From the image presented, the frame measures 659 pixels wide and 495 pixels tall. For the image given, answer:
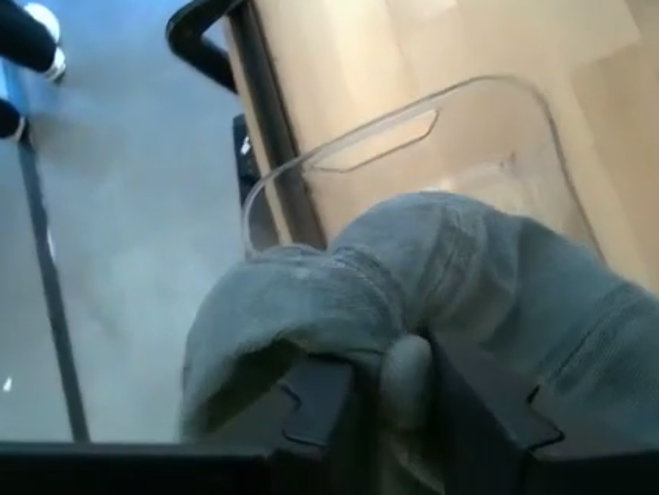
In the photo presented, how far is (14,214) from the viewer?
1.95 metres

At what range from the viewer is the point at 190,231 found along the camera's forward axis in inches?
62.59

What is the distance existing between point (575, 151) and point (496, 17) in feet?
0.36

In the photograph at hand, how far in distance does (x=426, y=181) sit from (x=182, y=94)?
1484mm

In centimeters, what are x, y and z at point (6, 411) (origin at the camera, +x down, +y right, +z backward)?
(59.8, -117.2, -185.5)

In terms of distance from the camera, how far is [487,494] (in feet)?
0.22

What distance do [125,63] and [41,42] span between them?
0.902 feet

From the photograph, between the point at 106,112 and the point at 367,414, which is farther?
the point at 106,112

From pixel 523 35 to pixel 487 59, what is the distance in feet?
0.09

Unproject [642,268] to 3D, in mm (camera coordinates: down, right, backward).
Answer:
(13, 191, -297)

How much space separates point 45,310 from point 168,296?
1.846 ft

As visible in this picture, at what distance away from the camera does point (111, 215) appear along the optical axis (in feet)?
5.70

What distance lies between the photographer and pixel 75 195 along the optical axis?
1.82 m

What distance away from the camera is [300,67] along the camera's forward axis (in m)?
0.41

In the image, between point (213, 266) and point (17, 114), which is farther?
point (17, 114)

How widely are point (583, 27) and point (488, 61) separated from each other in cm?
6.3

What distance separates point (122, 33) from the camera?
1.81 m

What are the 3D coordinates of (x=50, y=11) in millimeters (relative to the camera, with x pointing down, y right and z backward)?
(-906, -1072, -1976)

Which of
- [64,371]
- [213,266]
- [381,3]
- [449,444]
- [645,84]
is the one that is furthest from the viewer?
[64,371]

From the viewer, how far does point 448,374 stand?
0.08m

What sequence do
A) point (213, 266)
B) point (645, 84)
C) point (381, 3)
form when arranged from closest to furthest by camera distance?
point (645, 84) → point (381, 3) → point (213, 266)

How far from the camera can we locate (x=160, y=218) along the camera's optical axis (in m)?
1.64
